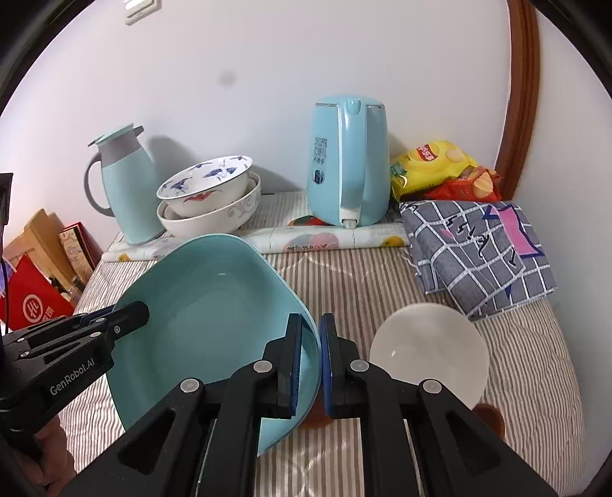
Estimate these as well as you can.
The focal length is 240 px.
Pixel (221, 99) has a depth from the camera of 0.346 meters.
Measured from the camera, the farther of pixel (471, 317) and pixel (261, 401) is pixel (471, 317).
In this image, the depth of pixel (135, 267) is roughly 0.356 meters.
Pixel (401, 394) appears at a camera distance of 0.064 meters.
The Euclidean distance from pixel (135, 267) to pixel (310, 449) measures 0.415 meters.
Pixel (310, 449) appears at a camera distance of 0.173 meters.
